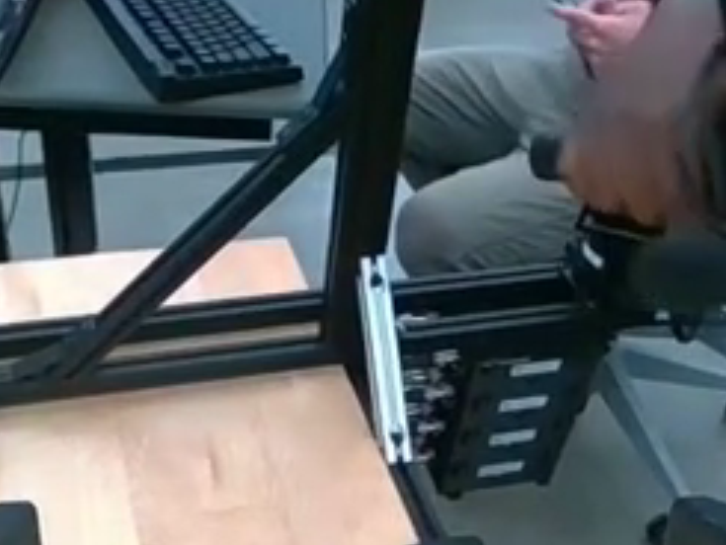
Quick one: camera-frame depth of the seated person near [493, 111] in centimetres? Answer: 164
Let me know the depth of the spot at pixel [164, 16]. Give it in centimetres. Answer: 104
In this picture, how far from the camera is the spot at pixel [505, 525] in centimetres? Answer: 168
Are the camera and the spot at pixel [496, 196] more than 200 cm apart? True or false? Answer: false
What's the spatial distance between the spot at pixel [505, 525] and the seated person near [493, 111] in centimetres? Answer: 70
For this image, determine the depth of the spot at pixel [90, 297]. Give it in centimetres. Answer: 80
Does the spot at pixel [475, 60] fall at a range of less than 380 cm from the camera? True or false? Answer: true
